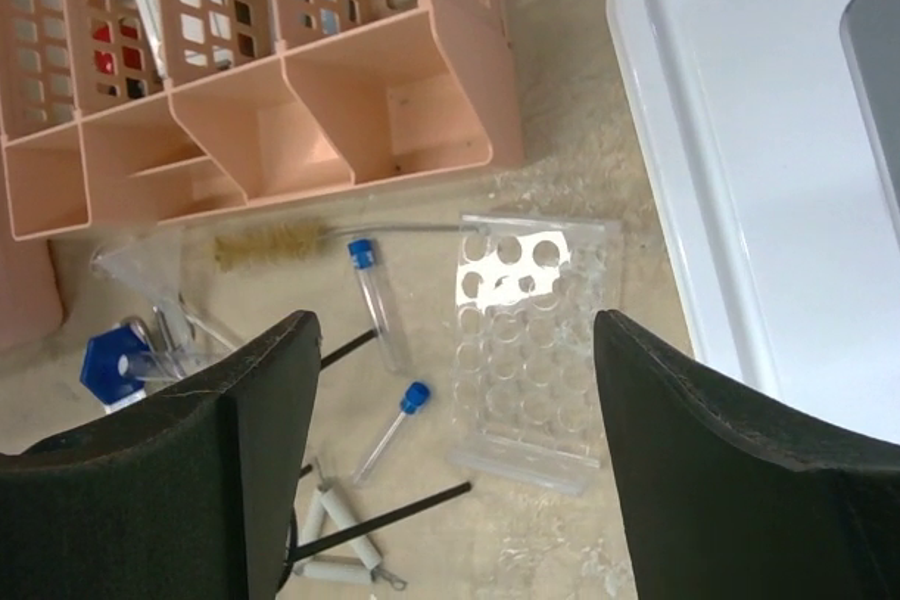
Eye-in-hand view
1. Looking across the image horizontally, which side of the gripper fingers is the orange slotted plastic organiser at (357, 99) on?
left
2. Is a rightward move of the brush at (301, 239) required to bring it in line with the stationary gripper? Answer yes or no.
yes
3. so is the test tube at (417, 392) more than 20 inches from the fingertips in a straight line or what? Answer yes or no.
no
